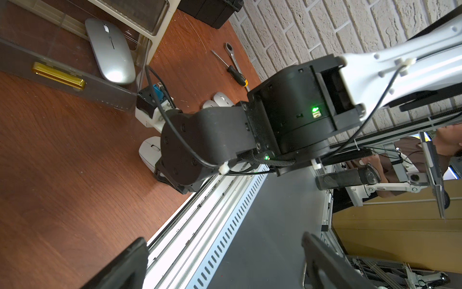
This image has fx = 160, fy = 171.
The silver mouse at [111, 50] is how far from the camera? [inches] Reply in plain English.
The silver mouse at [111, 50] sits about 10.5 inches away.
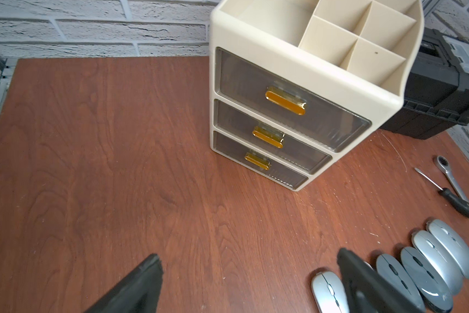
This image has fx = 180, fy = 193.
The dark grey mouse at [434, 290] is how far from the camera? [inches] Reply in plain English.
The dark grey mouse at [434, 290] sits about 12.9 inches away.
